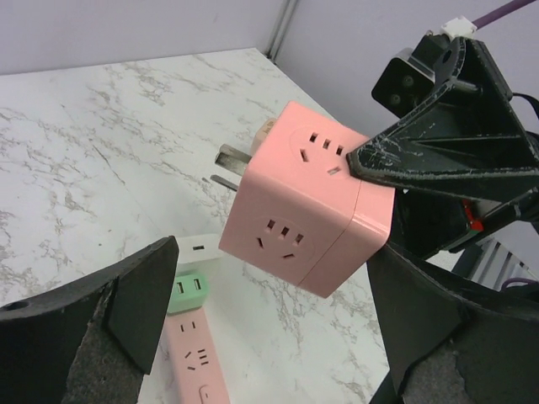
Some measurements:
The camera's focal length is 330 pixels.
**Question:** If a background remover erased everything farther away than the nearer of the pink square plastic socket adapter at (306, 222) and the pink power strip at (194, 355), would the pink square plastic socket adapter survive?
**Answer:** Yes.

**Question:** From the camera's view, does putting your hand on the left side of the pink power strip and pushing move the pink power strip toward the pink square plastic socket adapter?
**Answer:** Yes.

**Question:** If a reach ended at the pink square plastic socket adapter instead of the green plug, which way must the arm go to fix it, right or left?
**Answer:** Left.

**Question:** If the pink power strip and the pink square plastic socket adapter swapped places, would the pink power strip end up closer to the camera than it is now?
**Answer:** Yes.

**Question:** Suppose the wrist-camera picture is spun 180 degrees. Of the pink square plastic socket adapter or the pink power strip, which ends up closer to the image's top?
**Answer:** The pink power strip.

